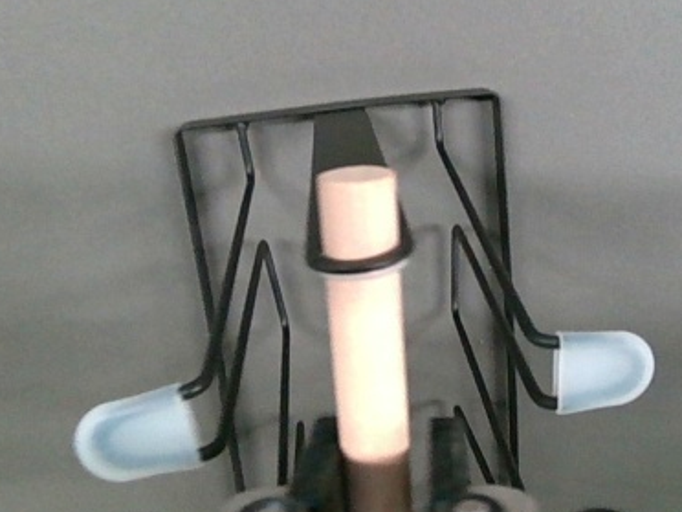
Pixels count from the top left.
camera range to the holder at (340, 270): 12.0 cm
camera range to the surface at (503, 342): 33.0 cm
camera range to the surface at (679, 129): 30.1 cm
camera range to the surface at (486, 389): 32.8 cm
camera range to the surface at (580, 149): 30.3 cm
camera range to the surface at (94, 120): 29.8 cm
